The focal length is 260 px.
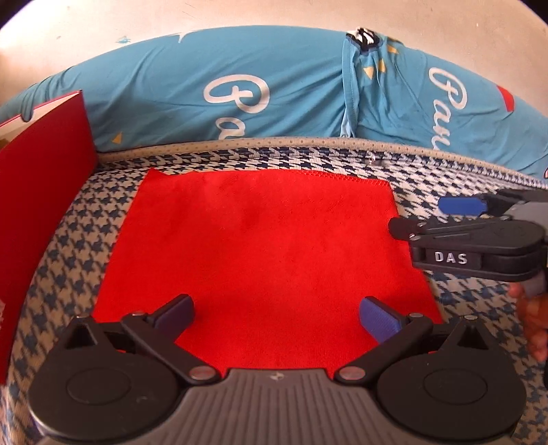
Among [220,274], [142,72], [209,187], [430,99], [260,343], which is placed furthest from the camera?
[430,99]

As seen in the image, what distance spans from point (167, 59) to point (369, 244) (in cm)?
33.1

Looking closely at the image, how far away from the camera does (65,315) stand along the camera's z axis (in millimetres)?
142

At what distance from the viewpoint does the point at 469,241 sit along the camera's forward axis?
0.108 meters

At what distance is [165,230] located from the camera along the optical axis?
184 millimetres

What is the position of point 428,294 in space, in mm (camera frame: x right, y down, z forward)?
(110, 41, 158)

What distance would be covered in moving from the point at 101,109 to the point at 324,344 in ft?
1.294

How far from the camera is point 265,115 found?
11.78 inches

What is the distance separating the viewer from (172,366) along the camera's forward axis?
6.2cm

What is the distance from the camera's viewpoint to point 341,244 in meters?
0.185

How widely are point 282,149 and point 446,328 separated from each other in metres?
0.268

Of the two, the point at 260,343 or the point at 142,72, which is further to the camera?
the point at 142,72

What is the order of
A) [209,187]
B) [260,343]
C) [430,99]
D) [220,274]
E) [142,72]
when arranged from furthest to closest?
[430,99] → [142,72] → [209,187] → [220,274] → [260,343]

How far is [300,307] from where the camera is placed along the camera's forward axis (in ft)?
0.502

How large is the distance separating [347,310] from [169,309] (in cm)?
10.4

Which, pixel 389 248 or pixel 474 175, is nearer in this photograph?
pixel 389 248

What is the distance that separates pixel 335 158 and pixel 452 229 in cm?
19.9

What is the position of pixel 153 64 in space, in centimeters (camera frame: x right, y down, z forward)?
(-16.4, -23.3, 25.5)

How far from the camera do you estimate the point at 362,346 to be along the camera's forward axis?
133 mm

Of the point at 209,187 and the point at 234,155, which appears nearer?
the point at 209,187

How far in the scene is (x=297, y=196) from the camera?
8.00 inches

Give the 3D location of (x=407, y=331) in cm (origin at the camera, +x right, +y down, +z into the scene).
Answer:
(4.9, 3.5, 8.2)

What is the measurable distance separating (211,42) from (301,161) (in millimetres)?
205
